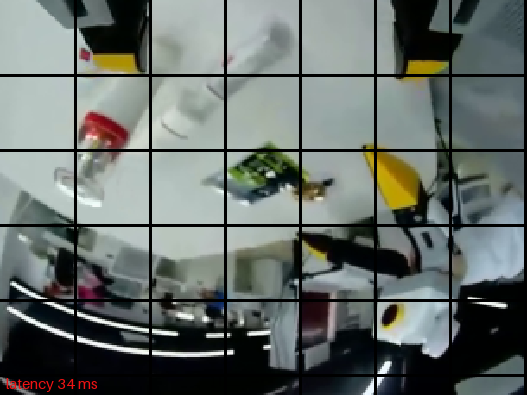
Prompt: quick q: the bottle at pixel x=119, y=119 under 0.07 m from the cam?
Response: Nope.

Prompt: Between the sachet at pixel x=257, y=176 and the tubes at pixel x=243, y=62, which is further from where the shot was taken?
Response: sachet

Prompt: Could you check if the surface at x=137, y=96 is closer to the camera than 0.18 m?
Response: Yep.

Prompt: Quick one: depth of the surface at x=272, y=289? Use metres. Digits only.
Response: 3.315

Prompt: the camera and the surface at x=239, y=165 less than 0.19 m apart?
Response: Nope.

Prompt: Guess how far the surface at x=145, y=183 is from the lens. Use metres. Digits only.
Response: 0.400

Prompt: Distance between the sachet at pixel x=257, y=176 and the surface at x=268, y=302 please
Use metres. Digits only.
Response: 3.811

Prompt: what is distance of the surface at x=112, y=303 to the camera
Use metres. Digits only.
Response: 3.146

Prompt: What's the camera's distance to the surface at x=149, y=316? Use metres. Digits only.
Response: 3.578

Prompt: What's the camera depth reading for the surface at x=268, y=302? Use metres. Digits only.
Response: 3.645

